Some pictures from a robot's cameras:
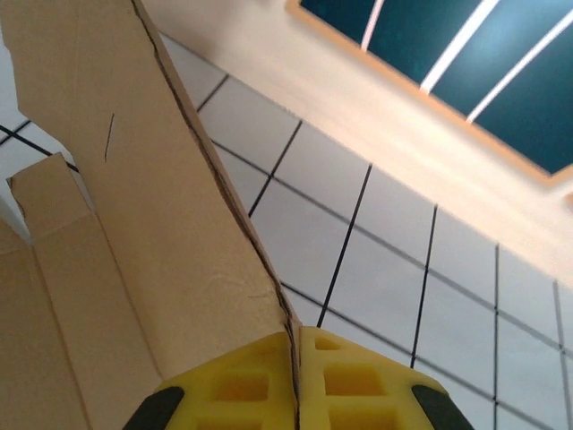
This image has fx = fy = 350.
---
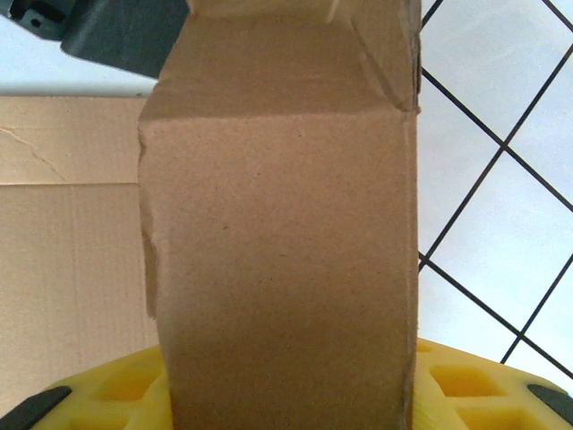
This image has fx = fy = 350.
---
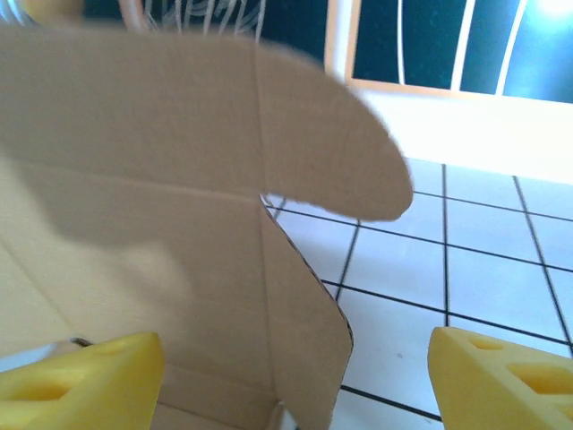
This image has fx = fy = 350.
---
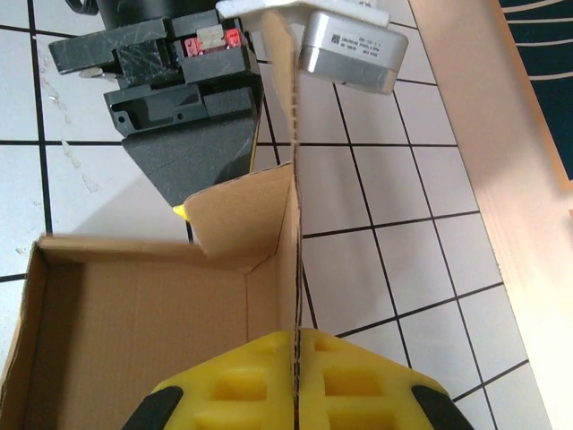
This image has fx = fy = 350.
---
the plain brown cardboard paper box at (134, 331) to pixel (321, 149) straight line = 0.257 m.
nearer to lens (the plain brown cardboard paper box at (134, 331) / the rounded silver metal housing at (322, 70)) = The rounded silver metal housing.
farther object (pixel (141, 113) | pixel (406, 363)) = Pixel (406, 363).
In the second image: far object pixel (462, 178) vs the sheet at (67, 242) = Pixel (462, 178).
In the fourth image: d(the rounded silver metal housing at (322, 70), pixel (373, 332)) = 0.284 m.
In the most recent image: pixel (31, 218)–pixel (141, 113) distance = 0.159 m.
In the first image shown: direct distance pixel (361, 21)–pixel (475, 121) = 0.149 m.
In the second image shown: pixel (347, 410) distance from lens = 0.066 m.
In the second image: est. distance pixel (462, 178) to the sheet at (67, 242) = 0.259 m.
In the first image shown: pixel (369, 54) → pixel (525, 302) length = 0.349 m.
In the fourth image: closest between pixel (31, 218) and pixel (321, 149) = Pixel (31, 218).
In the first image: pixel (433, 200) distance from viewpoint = 0.442 m.
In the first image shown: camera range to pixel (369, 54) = 0.336 m.
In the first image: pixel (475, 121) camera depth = 0.348 m.
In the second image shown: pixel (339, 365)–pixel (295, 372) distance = 0.008 m.
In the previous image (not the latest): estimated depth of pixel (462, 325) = 0.312 m.
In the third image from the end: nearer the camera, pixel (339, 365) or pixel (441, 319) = Pixel (339, 365).
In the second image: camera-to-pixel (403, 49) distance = 0.065 m.
